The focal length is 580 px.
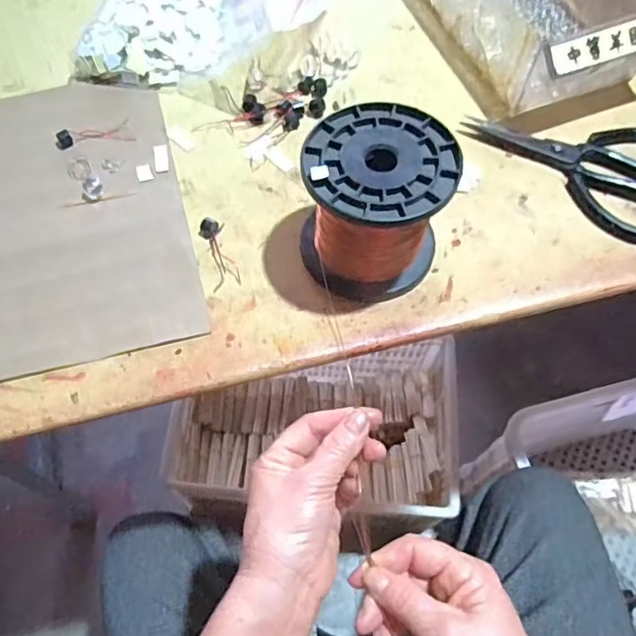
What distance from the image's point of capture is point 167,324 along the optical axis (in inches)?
15.75

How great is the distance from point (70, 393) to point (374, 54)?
15.40 inches

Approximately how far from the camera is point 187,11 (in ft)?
1.715

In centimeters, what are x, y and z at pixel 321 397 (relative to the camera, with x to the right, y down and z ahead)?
(0.5, 14.0, 100.1)

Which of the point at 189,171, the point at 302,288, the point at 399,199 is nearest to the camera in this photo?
the point at 399,199

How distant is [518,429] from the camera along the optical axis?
822 mm

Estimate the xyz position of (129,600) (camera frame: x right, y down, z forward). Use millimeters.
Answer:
(-180, 270, 522)

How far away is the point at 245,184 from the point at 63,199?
5.69 inches

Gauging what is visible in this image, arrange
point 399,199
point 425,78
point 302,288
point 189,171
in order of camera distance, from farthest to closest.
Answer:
point 425,78 → point 189,171 → point 302,288 → point 399,199

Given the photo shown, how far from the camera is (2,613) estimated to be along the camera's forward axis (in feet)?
3.127

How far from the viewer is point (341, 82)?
0.513m

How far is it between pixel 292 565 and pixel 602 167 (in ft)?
1.253

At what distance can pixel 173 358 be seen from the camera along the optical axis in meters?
0.385

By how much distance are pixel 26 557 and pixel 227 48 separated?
93.3cm

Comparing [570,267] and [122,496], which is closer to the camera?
[570,267]

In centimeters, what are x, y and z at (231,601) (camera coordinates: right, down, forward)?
(-4.8, 15.8, 30.8)

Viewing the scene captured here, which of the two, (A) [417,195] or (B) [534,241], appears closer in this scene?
(A) [417,195]

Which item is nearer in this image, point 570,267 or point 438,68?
point 570,267

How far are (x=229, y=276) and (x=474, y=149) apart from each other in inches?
8.97

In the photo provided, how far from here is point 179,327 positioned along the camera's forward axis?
0.400 meters

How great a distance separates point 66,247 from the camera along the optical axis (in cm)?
42.6

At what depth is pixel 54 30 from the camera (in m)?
0.552

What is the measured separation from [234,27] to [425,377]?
0.676 metres
